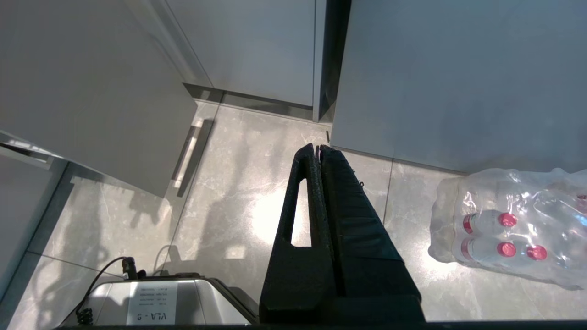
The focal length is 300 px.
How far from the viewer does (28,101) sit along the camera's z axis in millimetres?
502

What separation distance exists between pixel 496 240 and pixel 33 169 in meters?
1.231

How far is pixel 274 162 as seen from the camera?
0.939 m

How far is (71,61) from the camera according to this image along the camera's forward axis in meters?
0.556

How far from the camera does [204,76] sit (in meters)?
0.875

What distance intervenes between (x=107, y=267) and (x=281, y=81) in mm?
758

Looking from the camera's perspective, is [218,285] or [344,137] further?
[344,137]

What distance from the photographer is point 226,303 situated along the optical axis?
604 millimetres

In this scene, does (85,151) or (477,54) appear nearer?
(477,54)

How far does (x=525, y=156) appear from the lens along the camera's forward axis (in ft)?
2.244

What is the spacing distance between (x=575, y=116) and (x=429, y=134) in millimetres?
259

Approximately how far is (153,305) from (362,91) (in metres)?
0.629

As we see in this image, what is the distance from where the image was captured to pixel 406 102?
61.6cm

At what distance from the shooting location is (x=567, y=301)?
2.505 feet

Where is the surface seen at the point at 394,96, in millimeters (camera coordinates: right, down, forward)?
(212, -147, 606)

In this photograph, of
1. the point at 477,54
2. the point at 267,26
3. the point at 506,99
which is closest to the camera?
the point at 477,54

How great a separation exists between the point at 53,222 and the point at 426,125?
1132 mm

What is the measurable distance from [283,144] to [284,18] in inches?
16.99

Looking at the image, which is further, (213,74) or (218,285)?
(213,74)

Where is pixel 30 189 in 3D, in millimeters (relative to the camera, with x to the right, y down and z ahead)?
(-736, 62, 824)

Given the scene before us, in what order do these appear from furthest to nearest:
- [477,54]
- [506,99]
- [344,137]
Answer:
[344,137] → [506,99] → [477,54]

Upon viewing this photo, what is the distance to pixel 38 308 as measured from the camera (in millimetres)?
879

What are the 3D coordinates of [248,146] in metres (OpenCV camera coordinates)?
(-0.141, -0.067, 0.956)
